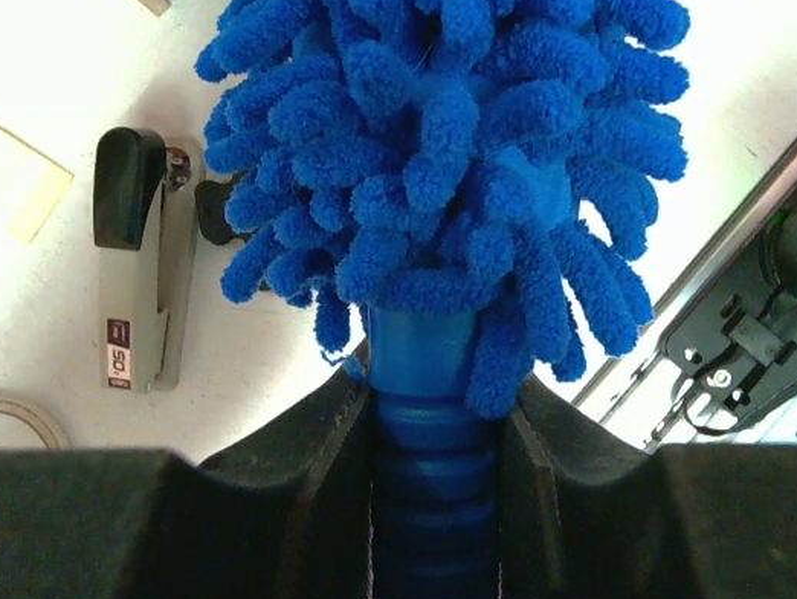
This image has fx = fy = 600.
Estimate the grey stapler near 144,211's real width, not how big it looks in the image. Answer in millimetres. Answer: about 51 millimetres
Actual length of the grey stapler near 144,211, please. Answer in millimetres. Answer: about 143 millimetres
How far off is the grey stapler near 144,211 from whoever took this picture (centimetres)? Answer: about 32 centimetres
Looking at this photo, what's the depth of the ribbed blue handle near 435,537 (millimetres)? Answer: about 106 millimetres
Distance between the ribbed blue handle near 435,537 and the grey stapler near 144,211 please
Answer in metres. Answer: about 0.28 metres
